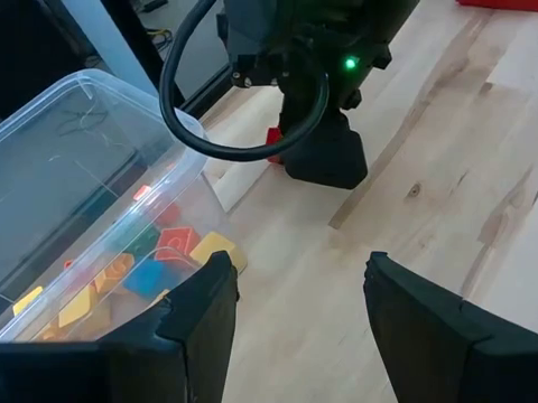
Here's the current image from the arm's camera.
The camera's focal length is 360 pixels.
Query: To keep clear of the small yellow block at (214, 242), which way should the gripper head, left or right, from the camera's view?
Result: Right.
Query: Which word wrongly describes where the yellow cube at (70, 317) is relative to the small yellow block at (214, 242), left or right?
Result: Right.
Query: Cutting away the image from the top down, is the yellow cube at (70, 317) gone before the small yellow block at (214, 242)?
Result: No.
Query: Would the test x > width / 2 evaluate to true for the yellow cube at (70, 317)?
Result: No.
